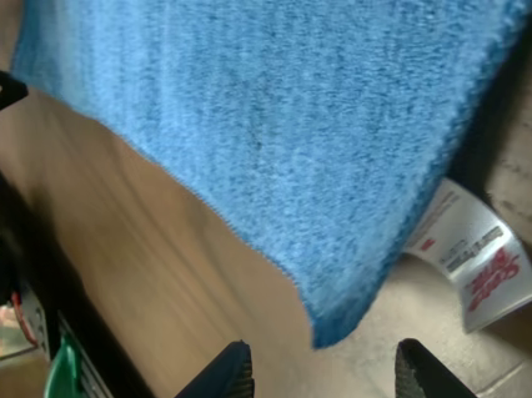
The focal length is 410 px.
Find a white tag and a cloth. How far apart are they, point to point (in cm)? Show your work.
White tag: at (462, 241), depth ≈ 9.7 cm
Cloth: at (295, 101), depth ≈ 12.4 cm
Offset in the image plane ≈ 5.9 cm
Depth offset = 12.4 − 9.7 = 2.7 cm
Distance = √(offset in the image plane² + depth offset²) = √(5.9² + 2.7²) = 6.5 cm
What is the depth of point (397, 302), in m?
0.115
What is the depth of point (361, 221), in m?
0.113
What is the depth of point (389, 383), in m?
0.124
